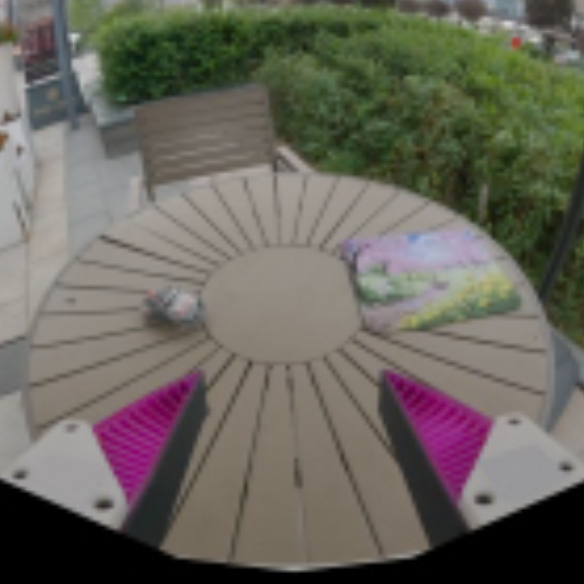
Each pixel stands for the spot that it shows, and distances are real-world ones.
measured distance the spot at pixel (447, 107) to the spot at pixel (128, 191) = 2.28 meters.
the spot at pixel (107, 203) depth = 2.37 meters.
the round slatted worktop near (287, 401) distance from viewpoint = 0.43 meters.
